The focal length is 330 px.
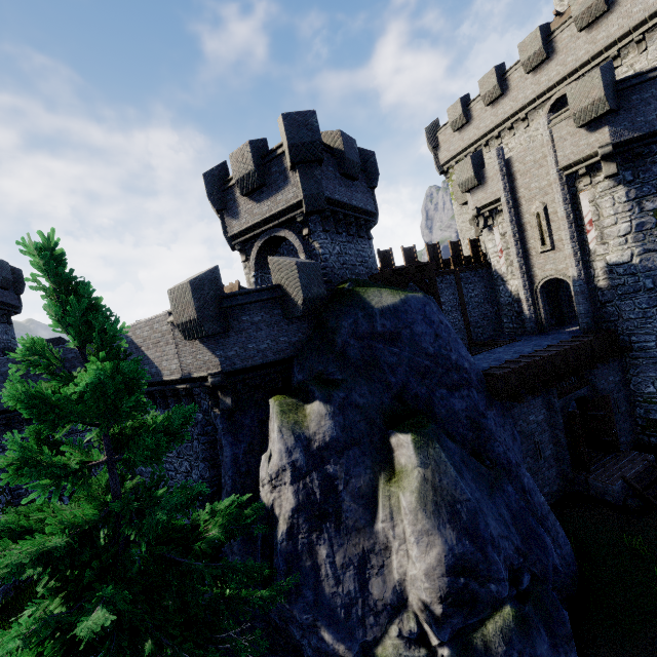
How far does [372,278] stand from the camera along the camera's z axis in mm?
16078

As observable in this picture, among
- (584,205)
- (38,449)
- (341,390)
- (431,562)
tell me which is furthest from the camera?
(584,205)

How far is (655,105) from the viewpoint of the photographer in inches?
555

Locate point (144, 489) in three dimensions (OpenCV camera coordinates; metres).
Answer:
(-3.55, 3.09, 6.32)

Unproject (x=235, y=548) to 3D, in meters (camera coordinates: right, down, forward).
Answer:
(-2.83, 6.71, 10.02)

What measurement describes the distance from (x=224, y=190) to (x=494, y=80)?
20203 mm

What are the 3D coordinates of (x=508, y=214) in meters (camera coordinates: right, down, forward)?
(10.62, -6.75, 19.36)

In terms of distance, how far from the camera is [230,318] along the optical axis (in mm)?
11094

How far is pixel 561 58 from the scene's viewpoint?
19047 mm

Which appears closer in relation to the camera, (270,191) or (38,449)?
(38,449)

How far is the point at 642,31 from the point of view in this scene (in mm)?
16016

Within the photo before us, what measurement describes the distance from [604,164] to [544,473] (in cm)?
1409

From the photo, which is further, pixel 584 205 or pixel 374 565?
pixel 584 205

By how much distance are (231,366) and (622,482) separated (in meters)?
15.3

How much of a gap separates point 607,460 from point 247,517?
15.3 m

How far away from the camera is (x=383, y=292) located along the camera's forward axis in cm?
1282

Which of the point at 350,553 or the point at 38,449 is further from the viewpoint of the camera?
the point at 350,553

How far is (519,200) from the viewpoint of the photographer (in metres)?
19.1

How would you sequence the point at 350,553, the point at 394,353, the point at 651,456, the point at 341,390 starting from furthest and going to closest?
1. the point at 651,456
2. the point at 394,353
3. the point at 341,390
4. the point at 350,553

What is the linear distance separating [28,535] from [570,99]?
23.6 meters

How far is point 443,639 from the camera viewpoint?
724 centimetres

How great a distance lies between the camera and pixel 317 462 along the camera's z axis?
361 inches

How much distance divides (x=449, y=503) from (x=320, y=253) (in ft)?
32.3
